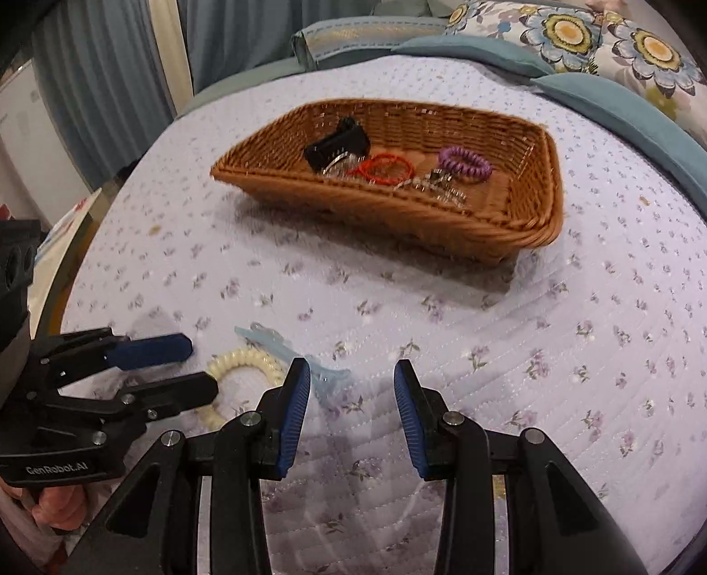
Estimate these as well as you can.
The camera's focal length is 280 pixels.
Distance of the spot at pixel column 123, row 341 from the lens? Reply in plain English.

About 127 mm from the camera.

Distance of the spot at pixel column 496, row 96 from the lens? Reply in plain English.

About 441 mm from the camera.

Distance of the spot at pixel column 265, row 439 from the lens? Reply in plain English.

About 70 mm from the camera.

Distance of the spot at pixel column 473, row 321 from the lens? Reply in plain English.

About 151 mm from the camera.

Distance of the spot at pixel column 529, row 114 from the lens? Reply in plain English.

About 374 mm from the camera.

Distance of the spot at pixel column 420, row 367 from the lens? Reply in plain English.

About 140 mm from the camera.

